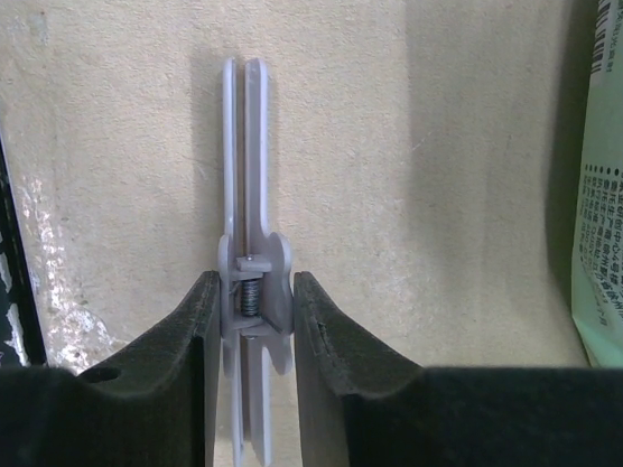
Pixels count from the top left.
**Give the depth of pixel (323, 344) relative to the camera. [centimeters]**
9.0 centimeters

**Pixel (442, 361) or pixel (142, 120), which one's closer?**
Pixel (142, 120)

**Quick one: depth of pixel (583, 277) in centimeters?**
17.9 centimeters

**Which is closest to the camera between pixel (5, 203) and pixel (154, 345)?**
Pixel (154, 345)

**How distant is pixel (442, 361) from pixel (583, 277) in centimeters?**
6.5 centimeters

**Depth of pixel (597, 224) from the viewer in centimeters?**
16.0 centimeters

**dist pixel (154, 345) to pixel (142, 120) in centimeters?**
9.8 centimeters

